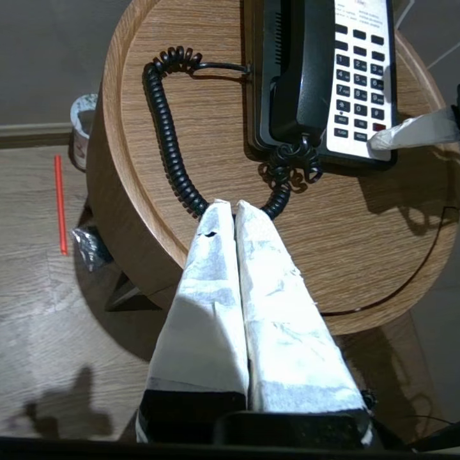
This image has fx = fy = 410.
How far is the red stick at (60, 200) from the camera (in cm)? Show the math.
Actual size: about 23.2 cm
Endpoints: (57, 155), (64, 254)
Size in pixels = sqrt((64 - 57)^2 + (254 - 155)^2) = 99 px
Distance = focal length * actual size / size in pixels = 410 * 23.2 / 99 = 96.1 cm
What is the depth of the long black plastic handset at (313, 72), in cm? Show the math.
Actual size: about 4.3 cm
Endpoints: (283, 69), (332, 74)
Size in pixels = sqrt((332 - 283)^2 + (74 - 69)^2) = 49 px
Distance = focal length * actual size / size in pixels = 410 * 4.3 / 49 = 36.0 cm
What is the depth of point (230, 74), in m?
0.408
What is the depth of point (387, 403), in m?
1.052
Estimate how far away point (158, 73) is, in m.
0.371
